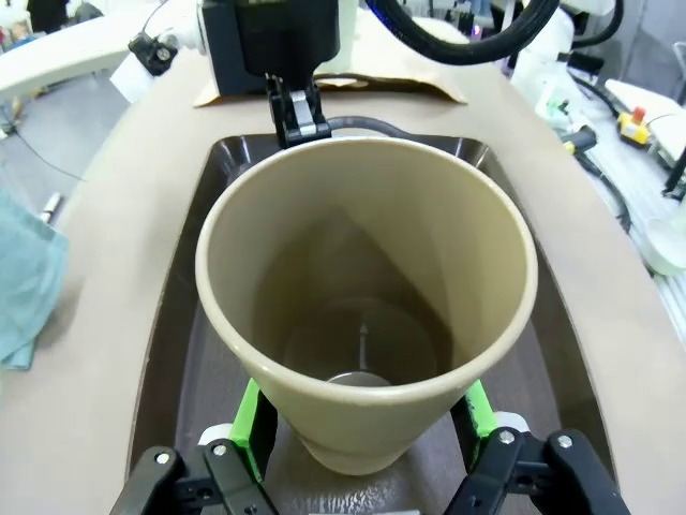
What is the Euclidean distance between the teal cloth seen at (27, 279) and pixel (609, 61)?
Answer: 157.9 inches
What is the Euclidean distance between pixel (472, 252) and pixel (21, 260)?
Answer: 12.6 inches
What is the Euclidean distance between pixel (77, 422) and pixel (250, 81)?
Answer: 10.2 inches
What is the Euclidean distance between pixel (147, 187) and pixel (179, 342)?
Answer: 7.9 inches
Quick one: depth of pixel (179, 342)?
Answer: 9.7 inches
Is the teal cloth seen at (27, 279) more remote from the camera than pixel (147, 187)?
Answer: nope
